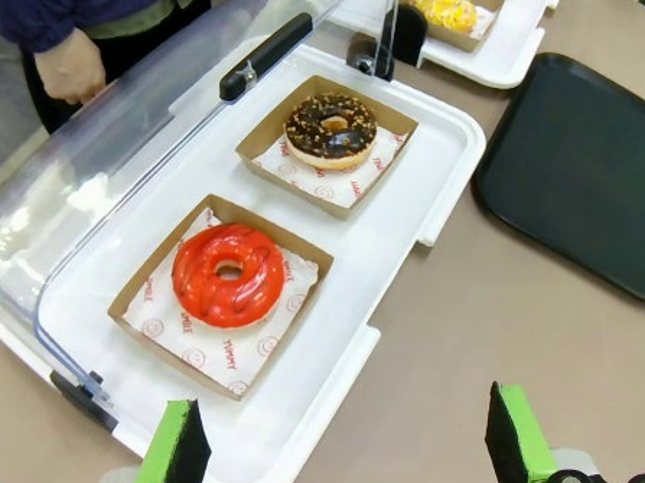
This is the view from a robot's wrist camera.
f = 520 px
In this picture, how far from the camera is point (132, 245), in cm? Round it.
46 centimetres

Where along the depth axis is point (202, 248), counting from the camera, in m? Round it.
0.42 metres

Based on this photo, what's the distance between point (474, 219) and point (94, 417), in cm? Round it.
39 centimetres

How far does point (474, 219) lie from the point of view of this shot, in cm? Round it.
51 centimetres

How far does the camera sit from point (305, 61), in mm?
598 millimetres

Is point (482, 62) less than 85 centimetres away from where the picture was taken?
Yes

